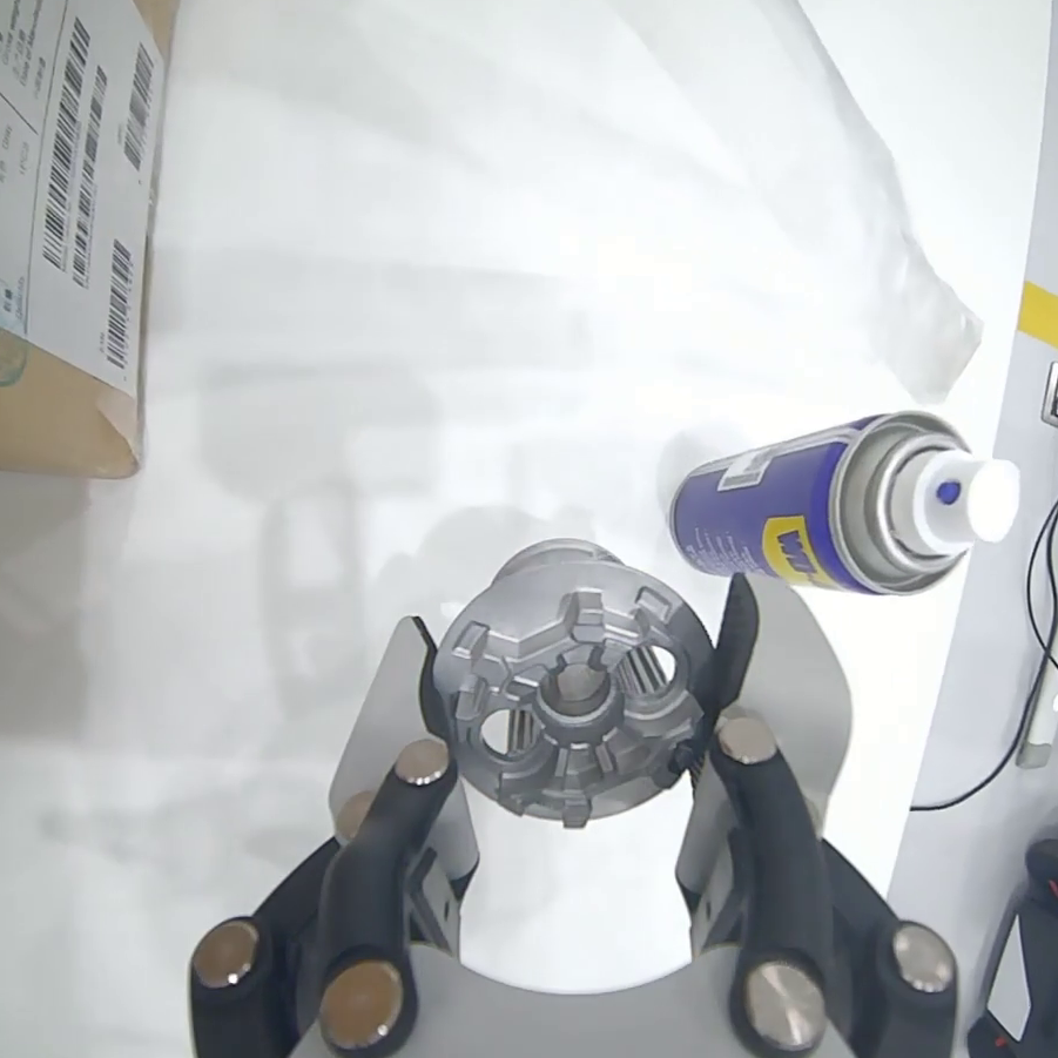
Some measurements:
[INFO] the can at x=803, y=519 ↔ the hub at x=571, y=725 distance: 0.08 m
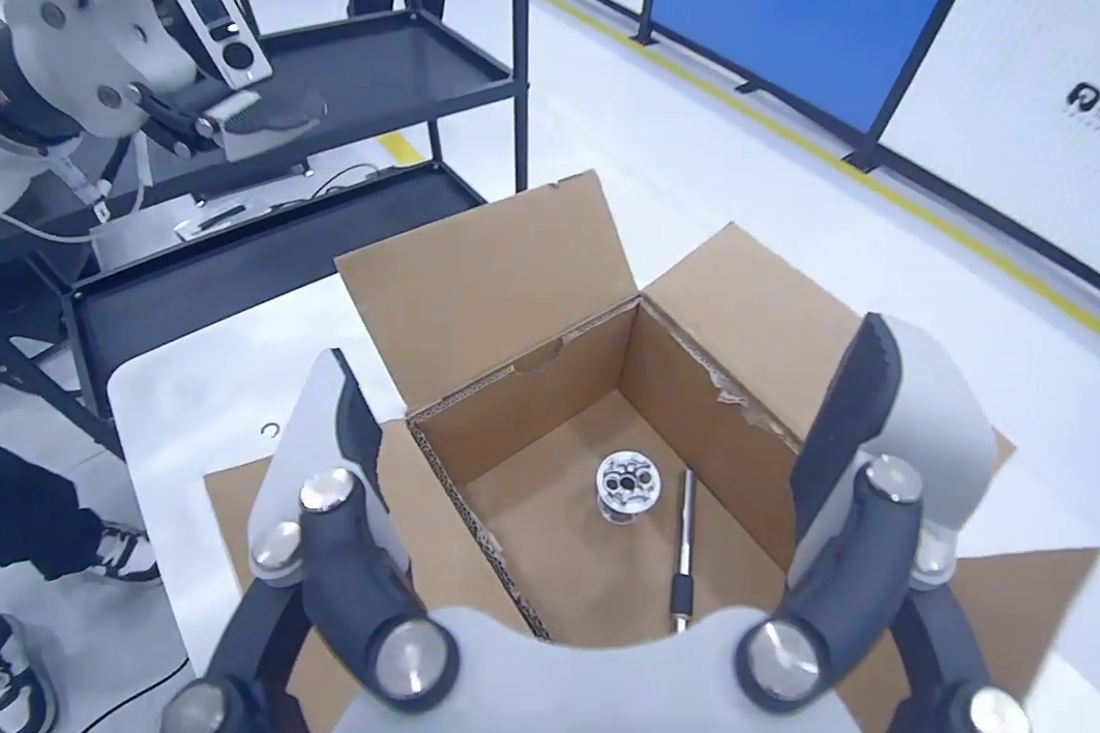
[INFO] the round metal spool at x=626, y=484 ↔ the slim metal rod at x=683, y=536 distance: 0.08 m
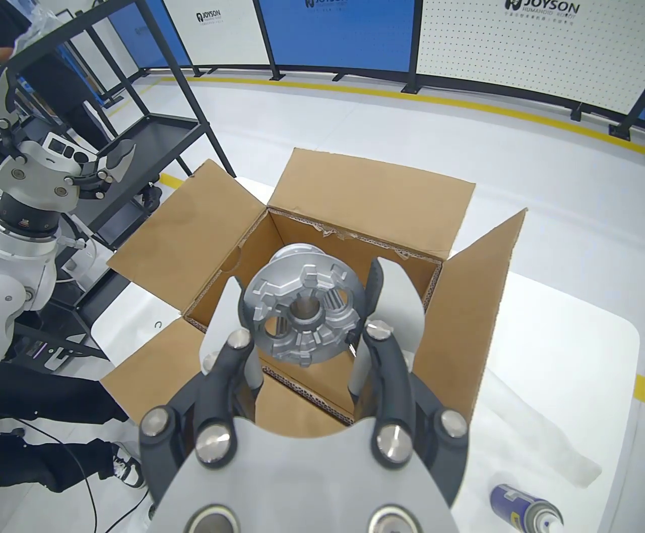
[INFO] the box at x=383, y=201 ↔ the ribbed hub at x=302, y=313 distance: 0.29 m
